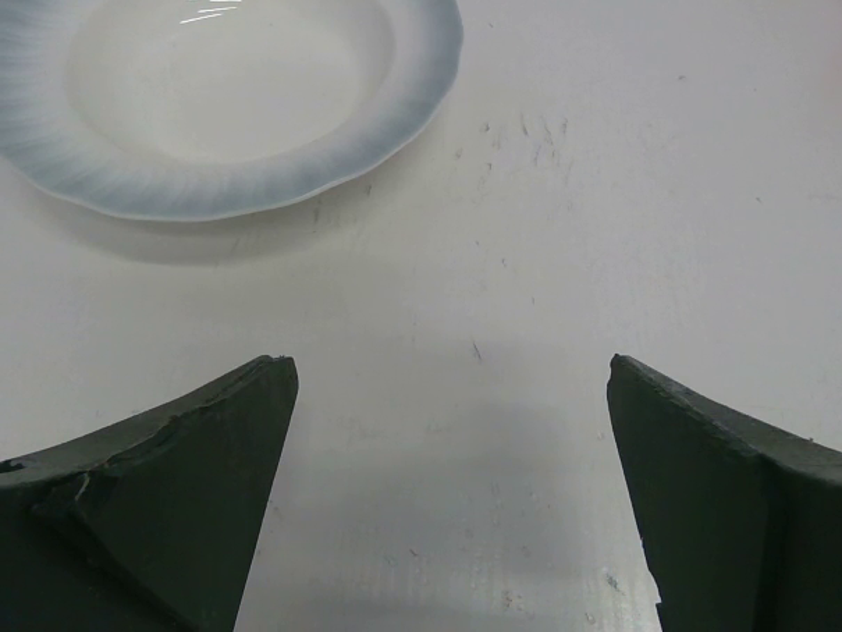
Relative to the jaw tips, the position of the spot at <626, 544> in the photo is lower.
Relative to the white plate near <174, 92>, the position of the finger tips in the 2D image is lower.
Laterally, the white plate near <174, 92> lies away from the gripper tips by 13.4 centimetres left.
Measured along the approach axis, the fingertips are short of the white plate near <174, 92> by 16.3 centimetres.
